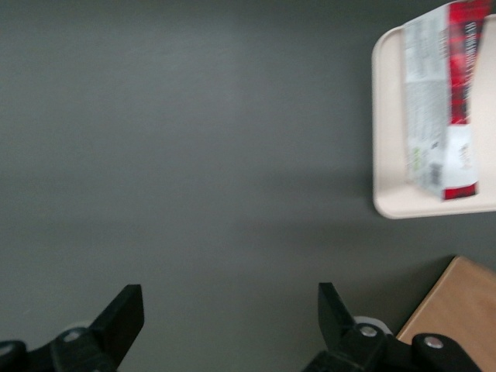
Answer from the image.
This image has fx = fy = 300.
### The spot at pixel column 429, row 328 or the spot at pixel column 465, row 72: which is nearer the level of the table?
The spot at pixel column 429, row 328

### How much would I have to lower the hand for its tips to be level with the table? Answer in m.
~0.304 m

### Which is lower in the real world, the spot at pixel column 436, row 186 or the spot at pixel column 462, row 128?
The spot at pixel column 436, row 186

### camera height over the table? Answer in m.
~0.449 m

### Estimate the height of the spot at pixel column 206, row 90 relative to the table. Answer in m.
~0.000 m

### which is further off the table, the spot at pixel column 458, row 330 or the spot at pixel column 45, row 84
The spot at pixel column 458, row 330

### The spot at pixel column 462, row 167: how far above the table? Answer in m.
~0.090 m

